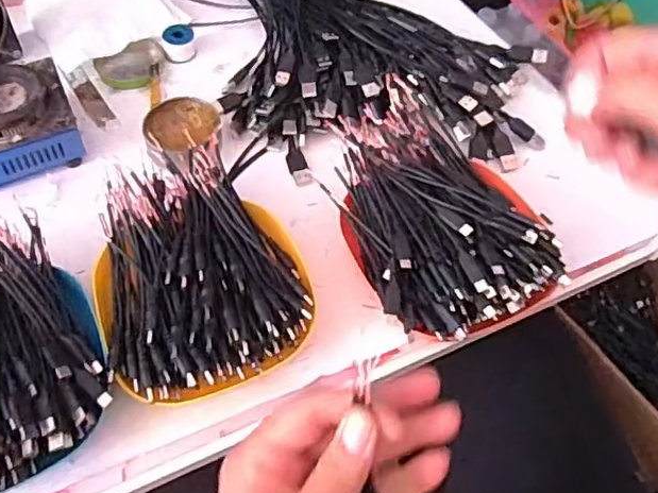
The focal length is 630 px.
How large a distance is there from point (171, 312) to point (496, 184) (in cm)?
26.4

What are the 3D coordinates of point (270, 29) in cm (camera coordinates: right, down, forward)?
(-5.6, -20.9, 58.6)

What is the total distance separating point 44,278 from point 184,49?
278mm

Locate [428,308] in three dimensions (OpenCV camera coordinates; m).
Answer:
(0.063, 0.038, 0.420)

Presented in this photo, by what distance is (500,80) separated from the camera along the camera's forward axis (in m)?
0.56

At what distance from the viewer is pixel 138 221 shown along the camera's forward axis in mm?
424

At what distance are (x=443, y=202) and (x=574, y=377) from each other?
0.628 feet

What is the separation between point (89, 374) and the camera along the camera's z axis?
0.38m

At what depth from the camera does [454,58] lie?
0.56m

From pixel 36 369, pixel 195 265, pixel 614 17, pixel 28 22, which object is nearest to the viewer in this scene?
pixel 36 369

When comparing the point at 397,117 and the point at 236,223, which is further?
the point at 397,117

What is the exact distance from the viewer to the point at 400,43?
0.56 metres

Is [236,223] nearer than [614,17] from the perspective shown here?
Yes

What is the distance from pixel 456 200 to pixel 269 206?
0.15 meters

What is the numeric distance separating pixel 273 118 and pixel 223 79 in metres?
0.09

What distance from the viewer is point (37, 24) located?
58.6cm

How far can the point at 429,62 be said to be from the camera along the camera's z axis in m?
0.55

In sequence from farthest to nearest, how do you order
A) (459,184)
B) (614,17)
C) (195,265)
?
(614,17) > (459,184) > (195,265)

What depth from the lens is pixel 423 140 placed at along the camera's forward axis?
18.98 inches

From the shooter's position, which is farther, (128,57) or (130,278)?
(128,57)

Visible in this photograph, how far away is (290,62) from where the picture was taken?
558mm

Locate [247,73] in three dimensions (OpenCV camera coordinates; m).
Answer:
(-0.075, -0.160, 0.564)

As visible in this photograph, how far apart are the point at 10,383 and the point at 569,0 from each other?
0.94 meters
